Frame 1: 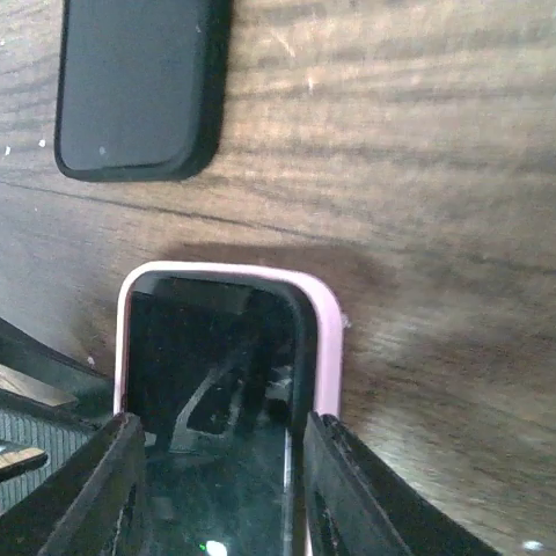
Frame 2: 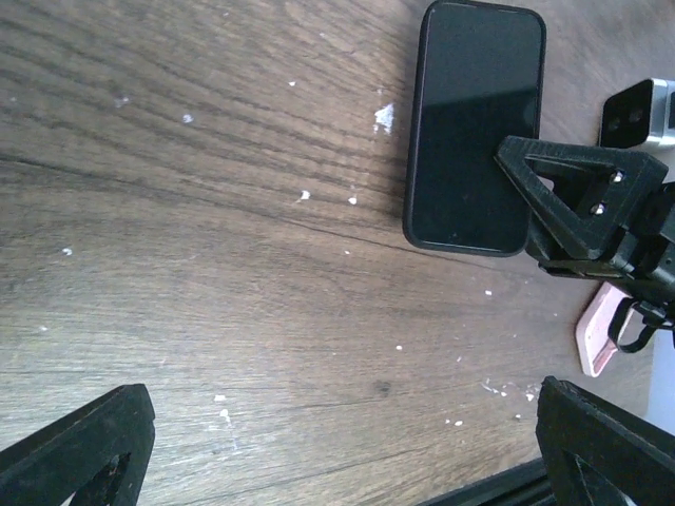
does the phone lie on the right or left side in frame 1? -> Left
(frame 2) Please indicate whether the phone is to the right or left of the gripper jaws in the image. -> Right
